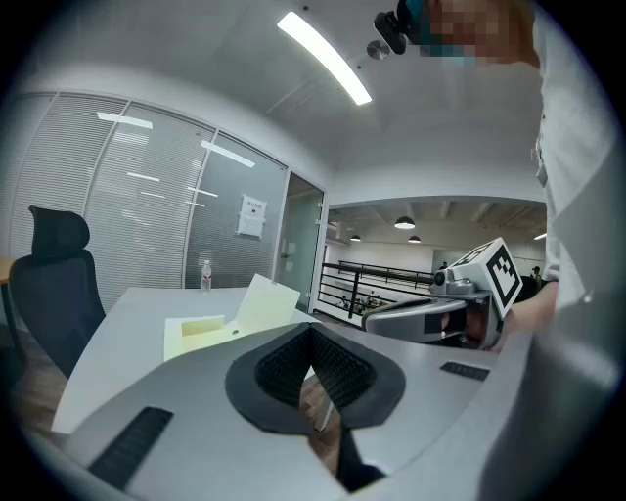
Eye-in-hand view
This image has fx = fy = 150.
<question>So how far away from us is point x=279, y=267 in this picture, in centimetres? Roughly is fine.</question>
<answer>213</answer>
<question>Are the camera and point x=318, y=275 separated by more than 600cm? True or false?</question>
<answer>False.</answer>
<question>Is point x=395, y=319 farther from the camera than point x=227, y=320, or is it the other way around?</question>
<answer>point x=227, y=320</answer>
